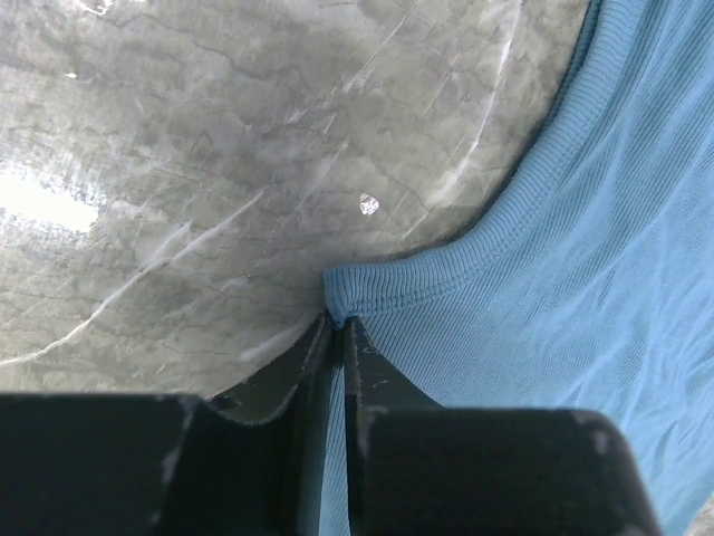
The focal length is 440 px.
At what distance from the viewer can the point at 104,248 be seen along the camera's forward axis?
118 millimetres

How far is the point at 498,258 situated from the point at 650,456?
0.216 m

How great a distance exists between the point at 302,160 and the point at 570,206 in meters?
0.102

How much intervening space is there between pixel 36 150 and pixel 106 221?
0.073 ft

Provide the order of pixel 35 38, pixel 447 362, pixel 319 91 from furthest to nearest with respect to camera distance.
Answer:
1. pixel 447 362
2. pixel 319 91
3. pixel 35 38

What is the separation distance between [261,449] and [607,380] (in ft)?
0.736

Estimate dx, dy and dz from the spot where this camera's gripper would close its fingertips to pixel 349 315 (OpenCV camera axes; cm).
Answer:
(0.4, -0.3, -0.1)

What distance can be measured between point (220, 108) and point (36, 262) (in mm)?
63

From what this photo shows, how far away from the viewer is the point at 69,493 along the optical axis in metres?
0.030

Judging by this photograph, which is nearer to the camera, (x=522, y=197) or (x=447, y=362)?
(x=522, y=197)

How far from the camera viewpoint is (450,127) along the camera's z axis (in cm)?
13.8

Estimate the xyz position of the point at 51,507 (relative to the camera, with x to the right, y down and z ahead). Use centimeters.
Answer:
(-2.0, 1.6, 2.9)

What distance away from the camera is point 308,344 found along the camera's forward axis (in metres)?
0.112

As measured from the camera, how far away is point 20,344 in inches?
4.79

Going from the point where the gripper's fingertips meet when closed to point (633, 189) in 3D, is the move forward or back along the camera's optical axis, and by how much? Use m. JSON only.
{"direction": "forward", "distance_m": 0.020}

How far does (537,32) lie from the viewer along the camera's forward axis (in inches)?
5.27

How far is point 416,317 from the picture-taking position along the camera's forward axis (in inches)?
6.35

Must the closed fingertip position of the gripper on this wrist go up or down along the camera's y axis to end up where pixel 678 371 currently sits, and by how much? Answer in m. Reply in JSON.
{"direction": "down", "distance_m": 0.038}

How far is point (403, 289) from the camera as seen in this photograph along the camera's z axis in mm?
154

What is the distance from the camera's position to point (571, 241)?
0.555 ft

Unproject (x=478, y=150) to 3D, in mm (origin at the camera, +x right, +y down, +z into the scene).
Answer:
(41, -40, 145)

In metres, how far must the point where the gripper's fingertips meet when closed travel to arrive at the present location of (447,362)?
0.056

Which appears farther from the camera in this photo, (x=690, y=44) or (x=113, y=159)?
(x=690, y=44)

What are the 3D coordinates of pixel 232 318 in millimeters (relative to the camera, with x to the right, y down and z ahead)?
(-40, 15, 141)

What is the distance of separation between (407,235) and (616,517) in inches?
4.87

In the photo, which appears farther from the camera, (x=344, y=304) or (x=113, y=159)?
(x=344, y=304)

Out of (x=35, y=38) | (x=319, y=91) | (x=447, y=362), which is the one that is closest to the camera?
(x=35, y=38)
